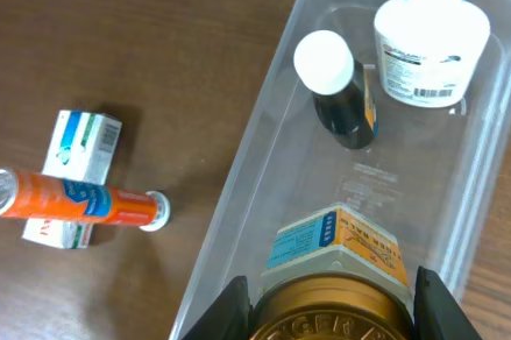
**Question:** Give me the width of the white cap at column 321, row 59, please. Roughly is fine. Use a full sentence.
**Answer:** The white cap at column 321, row 59 is approximately 1 in in width.

